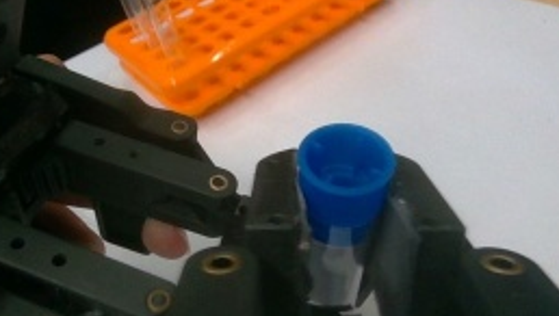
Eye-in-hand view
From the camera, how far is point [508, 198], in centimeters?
26.3 centimeters
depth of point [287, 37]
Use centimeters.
39.2 centimeters
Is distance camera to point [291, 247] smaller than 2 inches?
No
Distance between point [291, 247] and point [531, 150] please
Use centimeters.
26.0 centimeters
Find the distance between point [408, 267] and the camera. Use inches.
2.9 inches
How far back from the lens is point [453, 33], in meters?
0.385 meters
